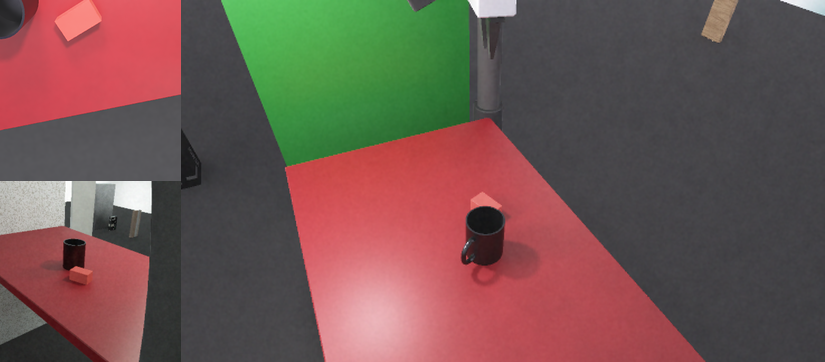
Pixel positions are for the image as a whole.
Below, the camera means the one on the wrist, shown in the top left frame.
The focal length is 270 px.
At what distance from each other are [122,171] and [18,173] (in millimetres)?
549

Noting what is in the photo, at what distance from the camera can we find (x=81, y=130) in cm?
130.4

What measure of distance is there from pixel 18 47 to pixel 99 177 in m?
1.127

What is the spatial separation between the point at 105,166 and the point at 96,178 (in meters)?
0.098

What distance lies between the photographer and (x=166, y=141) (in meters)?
1.320

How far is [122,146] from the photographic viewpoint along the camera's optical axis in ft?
4.405

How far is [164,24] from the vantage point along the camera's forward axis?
438mm

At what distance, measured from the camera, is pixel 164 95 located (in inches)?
19.66

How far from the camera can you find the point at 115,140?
1.326 metres

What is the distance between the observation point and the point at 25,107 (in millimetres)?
519

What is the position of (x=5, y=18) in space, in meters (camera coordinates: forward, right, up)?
(0.439, -0.135, 0.115)

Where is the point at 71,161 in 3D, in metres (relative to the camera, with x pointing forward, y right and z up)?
(1.394, -0.098, -0.362)

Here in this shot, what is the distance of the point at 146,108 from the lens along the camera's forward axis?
1239 mm
